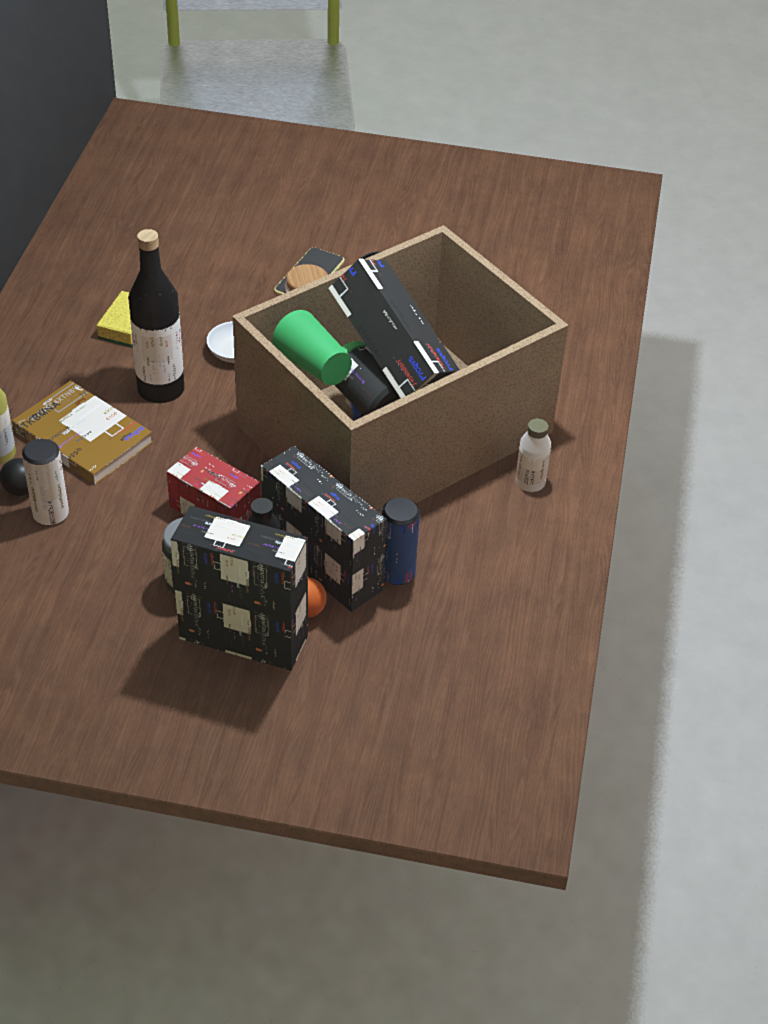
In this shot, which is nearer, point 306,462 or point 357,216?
point 306,462

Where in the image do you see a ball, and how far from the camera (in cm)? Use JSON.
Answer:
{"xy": [14, 477], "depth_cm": 239.5}

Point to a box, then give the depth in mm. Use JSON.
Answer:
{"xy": [328, 526], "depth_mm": 2224}

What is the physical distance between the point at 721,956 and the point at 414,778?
0.935 meters

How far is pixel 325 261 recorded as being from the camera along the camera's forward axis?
2845 millimetres

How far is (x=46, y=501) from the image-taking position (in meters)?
2.354

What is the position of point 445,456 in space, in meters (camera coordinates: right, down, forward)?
(0.092, -0.083, 2.425)

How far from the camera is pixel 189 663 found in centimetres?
222.6

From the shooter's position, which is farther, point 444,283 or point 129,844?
point 129,844

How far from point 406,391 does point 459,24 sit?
9.355 ft

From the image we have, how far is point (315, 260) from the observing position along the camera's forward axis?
2846mm

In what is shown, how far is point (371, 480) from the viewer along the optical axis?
2.344m

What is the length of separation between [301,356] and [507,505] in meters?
0.387

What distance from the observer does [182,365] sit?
8.448 ft

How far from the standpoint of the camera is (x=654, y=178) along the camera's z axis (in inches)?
120.86

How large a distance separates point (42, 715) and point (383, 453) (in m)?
0.599

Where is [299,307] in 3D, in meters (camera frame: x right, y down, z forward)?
(-0.128, -0.311, 2.463)

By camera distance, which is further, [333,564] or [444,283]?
[444,283]

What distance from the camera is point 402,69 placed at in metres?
4.688
